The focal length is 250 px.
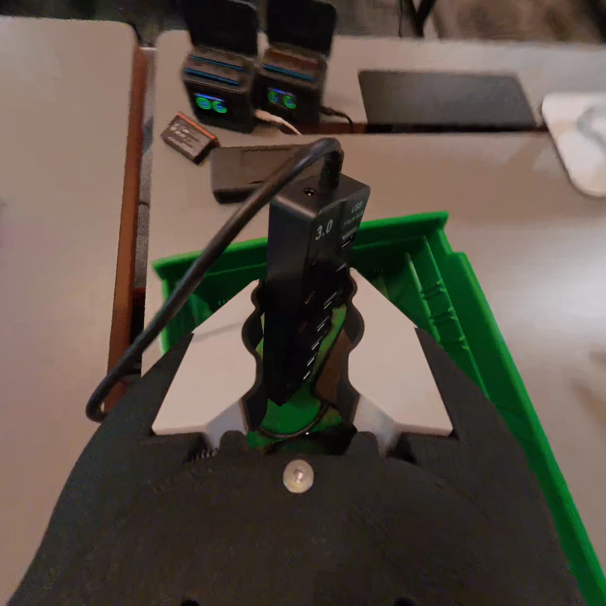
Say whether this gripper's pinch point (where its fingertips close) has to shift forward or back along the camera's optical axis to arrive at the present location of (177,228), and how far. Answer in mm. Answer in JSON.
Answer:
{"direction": "forward", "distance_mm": 122}

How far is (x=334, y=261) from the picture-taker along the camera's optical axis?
122 mm

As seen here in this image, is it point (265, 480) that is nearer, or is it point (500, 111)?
point (265, 480)

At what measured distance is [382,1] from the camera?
152.0 centimetres

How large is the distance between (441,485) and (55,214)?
1.219ft

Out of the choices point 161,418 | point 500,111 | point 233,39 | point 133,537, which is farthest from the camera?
point 500,111

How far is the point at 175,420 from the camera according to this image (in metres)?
0.06

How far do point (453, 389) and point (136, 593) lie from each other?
0.254 ft

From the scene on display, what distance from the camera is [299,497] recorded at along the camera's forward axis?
0.05m

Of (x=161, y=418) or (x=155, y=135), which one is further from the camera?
(x=155, y=135)

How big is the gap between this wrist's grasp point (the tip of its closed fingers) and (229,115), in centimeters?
26.3

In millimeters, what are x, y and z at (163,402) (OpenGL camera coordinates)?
(-37, -27, -68)

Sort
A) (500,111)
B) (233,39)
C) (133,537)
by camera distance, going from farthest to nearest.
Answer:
(500,111) → (233,39) → (133,537)

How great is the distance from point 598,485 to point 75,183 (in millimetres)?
615

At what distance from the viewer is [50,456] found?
8.08 inches

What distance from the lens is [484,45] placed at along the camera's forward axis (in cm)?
40.1

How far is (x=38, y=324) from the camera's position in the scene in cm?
23.1

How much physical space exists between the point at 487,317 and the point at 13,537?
38.1cm

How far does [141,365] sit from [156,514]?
22.7cm

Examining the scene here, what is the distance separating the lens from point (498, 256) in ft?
1.01

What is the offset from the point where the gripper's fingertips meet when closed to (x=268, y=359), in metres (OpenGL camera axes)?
(-0.022, -0.050, -0.008)

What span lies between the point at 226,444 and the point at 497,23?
2.59 meters

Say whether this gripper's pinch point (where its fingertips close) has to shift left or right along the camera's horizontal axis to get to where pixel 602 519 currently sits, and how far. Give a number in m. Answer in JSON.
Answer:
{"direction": "right", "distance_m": 0.285}

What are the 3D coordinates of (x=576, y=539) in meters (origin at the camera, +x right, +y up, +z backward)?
(0.156, -0.135, -0.145)

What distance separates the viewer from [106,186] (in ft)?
0.90

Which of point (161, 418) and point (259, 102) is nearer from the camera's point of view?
point (161, 418)

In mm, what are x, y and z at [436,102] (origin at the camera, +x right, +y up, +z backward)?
(189, 284, -361)
